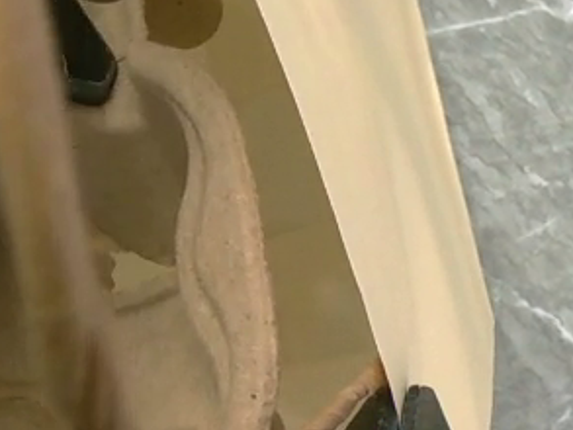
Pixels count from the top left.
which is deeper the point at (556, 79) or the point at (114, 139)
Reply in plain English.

The more distant is the point at (556, 79).

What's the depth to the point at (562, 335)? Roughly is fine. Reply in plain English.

The camera is 436 mm from the point at (562, 335).

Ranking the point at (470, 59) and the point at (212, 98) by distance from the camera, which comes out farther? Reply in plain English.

Probably the point at (470, 59).

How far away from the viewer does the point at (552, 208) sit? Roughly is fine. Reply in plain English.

440 mm or so.

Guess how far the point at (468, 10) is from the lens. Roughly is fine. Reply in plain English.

Around 439 mm.

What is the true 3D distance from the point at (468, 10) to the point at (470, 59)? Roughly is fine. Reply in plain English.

I'd say 27 mm.

